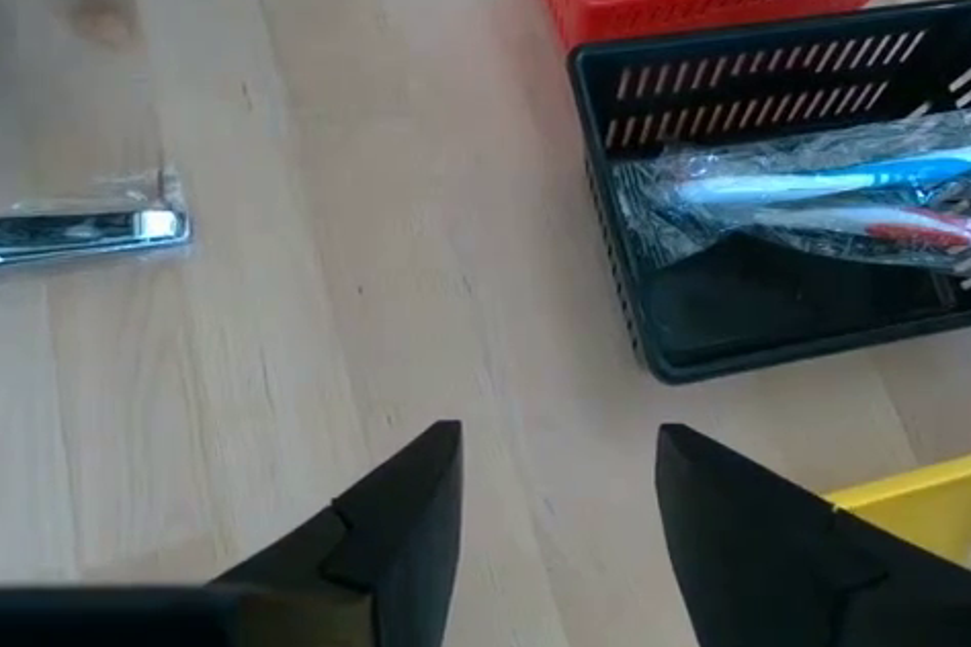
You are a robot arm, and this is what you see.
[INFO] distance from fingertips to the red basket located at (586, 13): 173 mm
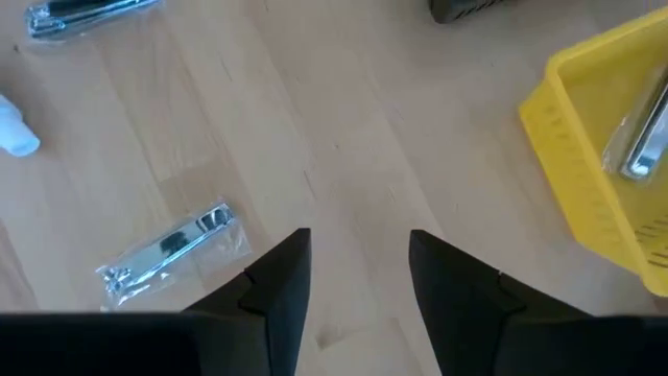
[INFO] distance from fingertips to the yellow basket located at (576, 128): 109 mm
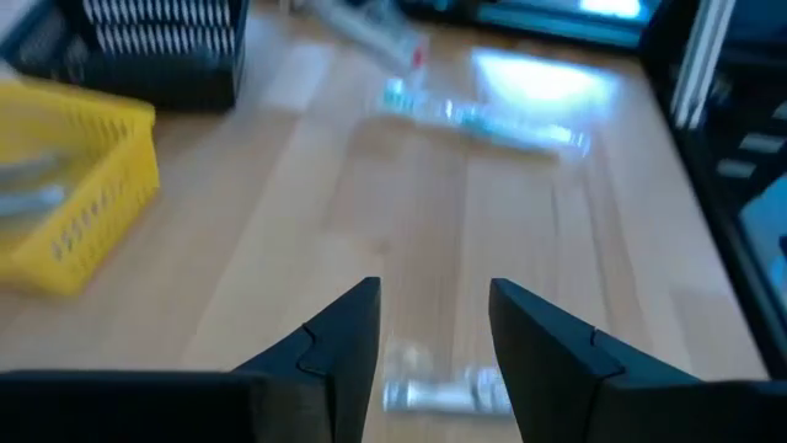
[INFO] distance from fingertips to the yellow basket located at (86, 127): 261 mm
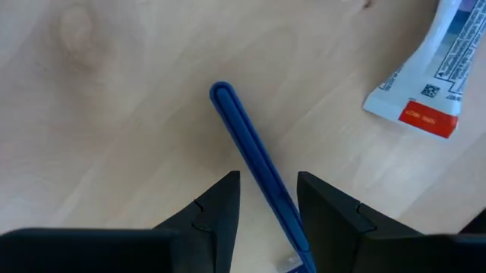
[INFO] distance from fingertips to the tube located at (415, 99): 74 mm
